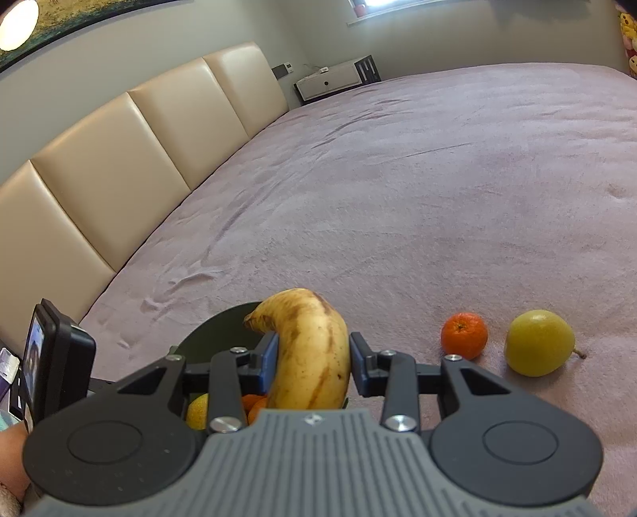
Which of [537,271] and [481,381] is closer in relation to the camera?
[481,381]

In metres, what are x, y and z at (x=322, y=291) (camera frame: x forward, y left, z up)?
(0.403, -0.010, -0.031)

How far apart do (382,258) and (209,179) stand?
1.01 meters

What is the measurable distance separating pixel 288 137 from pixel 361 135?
420 millimetres

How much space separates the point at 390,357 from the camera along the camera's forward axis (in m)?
0.10

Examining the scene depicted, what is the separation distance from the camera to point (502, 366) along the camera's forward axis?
0.23 m

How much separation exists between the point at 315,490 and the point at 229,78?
1614 mm

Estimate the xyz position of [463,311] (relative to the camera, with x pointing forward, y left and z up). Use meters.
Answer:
(0.287, -0.158, -0.046)

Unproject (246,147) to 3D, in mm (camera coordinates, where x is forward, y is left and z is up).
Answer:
(1301, 321, 569)

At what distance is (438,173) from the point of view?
493mm

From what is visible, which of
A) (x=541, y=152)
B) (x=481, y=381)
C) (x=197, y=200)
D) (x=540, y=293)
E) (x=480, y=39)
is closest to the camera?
(x=481, y=381)

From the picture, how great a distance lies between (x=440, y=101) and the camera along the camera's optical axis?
78.9 cm

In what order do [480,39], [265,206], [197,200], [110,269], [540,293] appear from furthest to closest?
[480,39] > [197,200] > [110,269] > [265,206] > [540,293]

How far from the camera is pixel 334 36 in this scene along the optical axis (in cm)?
173.7

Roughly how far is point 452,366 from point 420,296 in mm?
256

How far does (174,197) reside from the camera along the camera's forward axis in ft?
3.51

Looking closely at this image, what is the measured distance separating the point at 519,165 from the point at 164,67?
1.43 metres

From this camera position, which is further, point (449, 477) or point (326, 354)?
point (326, 354)

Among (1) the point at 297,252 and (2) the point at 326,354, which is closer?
(2) the point at 326,354

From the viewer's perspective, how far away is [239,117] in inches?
52.12

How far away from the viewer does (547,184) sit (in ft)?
1.14

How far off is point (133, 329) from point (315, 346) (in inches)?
23.58

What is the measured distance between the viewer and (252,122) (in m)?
1.40
